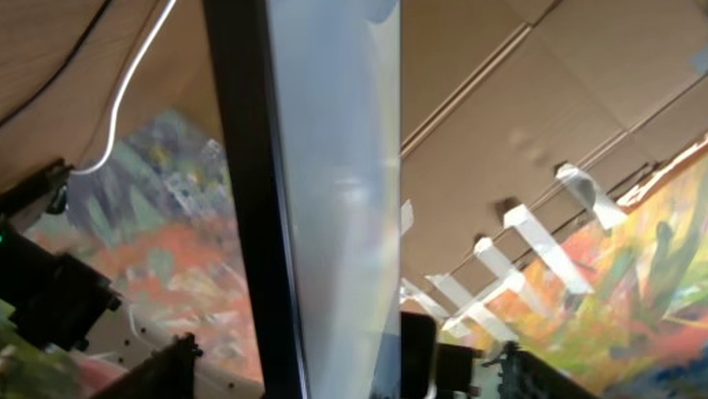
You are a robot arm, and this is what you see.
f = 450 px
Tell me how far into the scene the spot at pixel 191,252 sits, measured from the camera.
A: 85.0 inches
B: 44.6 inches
B
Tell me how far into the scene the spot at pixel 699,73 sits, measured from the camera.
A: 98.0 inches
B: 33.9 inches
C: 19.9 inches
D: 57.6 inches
B
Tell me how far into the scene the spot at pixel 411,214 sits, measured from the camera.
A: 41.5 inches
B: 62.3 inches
A
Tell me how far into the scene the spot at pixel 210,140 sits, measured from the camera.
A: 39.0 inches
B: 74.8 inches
A
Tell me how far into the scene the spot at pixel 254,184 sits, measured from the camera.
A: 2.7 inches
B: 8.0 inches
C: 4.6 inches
A
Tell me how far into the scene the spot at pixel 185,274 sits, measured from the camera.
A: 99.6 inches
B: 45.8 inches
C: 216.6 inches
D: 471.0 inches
B
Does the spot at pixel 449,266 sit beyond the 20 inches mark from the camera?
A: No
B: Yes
B
